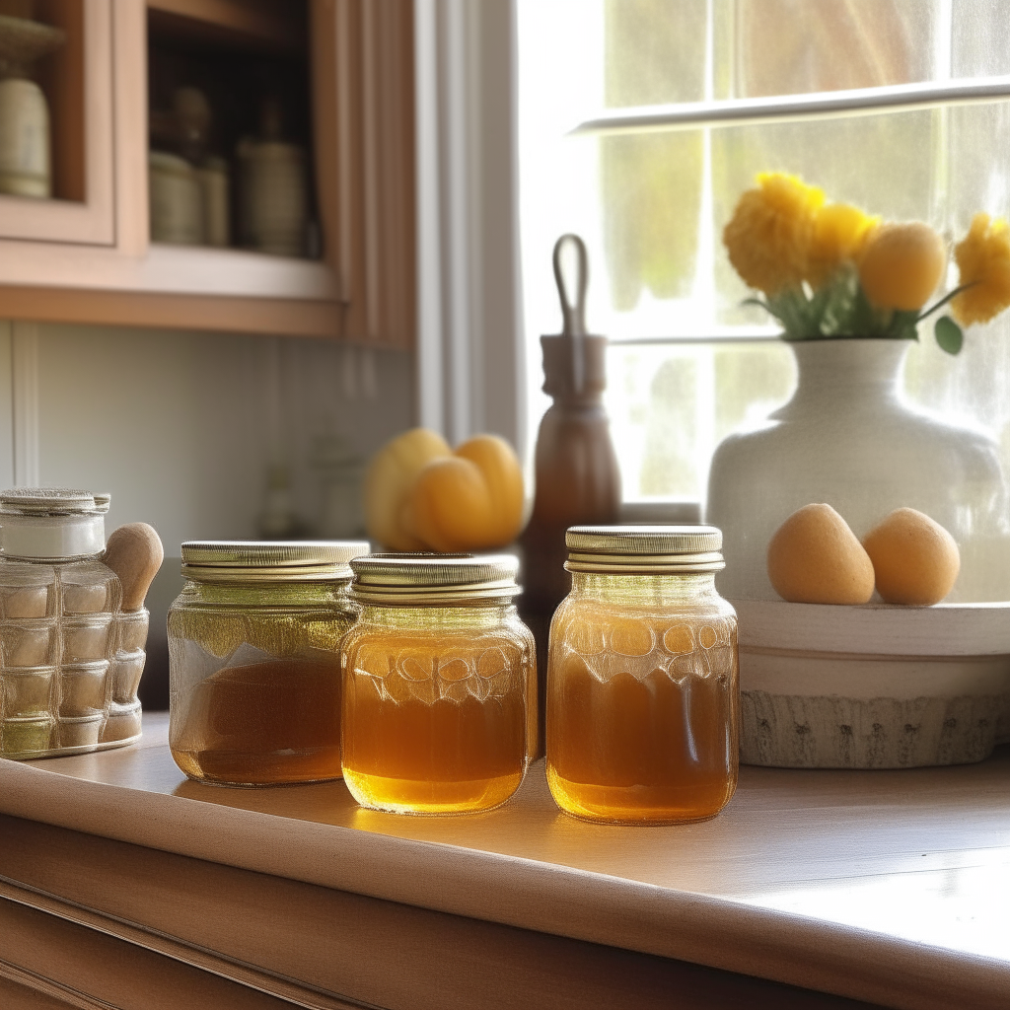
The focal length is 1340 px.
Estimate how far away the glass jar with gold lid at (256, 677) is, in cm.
84.4
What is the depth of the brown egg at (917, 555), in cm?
86.3
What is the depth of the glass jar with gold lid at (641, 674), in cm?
74.1
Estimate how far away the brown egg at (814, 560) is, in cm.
85.9
